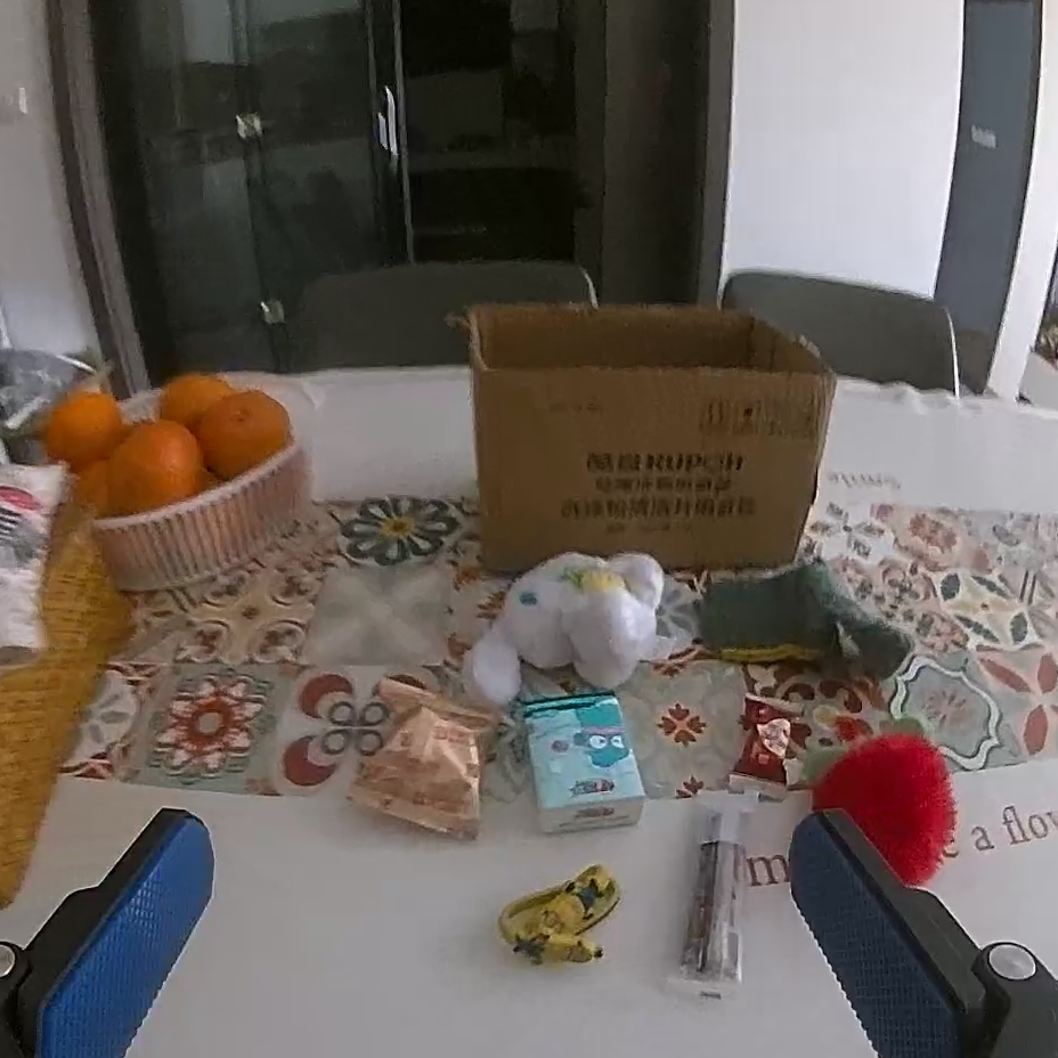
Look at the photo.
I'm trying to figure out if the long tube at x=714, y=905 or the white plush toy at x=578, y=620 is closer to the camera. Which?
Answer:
The long tube, I think.
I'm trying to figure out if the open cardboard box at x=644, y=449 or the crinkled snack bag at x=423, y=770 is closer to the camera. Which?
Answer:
The crinkled snack bag, I think.
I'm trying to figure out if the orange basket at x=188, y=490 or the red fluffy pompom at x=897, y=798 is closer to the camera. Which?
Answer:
The red fluffy pompom, I think.
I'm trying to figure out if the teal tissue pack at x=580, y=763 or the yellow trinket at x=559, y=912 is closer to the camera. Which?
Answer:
The yellow trinket, I think.
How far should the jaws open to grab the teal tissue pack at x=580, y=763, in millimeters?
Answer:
It measures about 53 mm.
